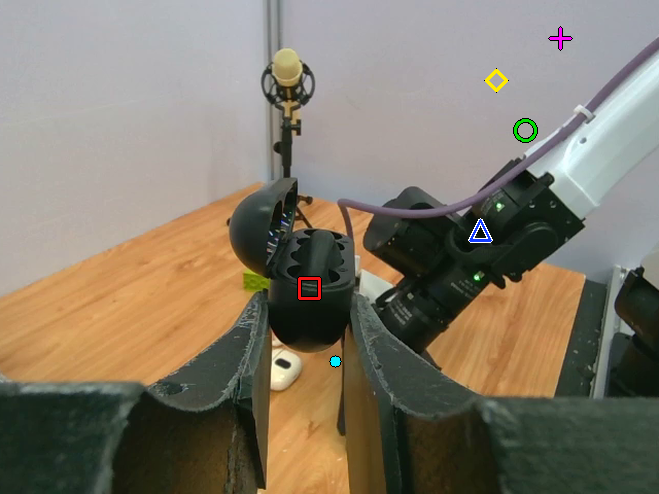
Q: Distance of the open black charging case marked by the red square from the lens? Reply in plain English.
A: The depth is 4.5 inches.
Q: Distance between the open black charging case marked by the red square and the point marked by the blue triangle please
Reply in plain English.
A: 12.0 inches or so.
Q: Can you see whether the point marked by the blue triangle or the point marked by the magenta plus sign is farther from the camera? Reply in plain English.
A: The point marked by the magenta plus sign is further away.
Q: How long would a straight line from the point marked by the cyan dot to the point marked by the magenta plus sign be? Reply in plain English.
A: The distance is about 23.3 inches.
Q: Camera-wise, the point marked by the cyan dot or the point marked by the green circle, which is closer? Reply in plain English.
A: The point marked by the cyan dot.
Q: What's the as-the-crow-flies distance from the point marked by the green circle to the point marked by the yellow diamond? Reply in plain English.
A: Just about 3.8 inches.
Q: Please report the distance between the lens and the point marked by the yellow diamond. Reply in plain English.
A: Approximately 29.8 inches.
